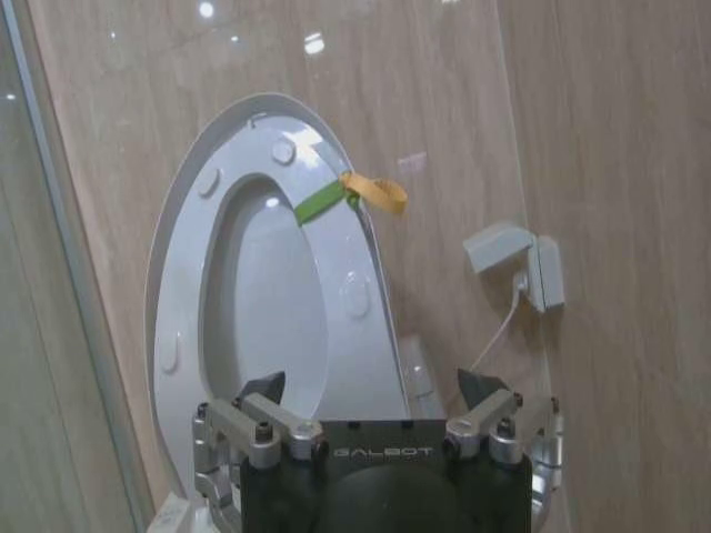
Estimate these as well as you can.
**Out of the surface at <150, 484> and the surface at <374, 280>, which one is the farther away?**
the surface at <150, 484>

**which is nearer, the surface at <448, 384> or the surface at <287, 119>**
the surface at <287, 119>

**Report the point-to-point distance between the surface at <448, 384> and the surface at <150, 484>. In cm, please. A rough figure will do.**
82 cm

**Need depth of the surface at <201, 343> from the camera. In cm, please. A rough figure will do.**
53 cm

**what is distance of the surface at <88, 468> to the camera
In cm, please. A rough figure will do.**
86 cm

**camera to the surface at <37, 217> distance pls
In cm, please. A rough figure will do.**
85 cm

**If I drew a straight line from the surface at <201, 343> to the surface at <88, 468>, how long would it be, in cm? A rough figure will do.**
60 cm

**What distance is there between the surface at <287, 119> and the surface at <374, 280>, in cm? A rough figure will do.**
26 cm

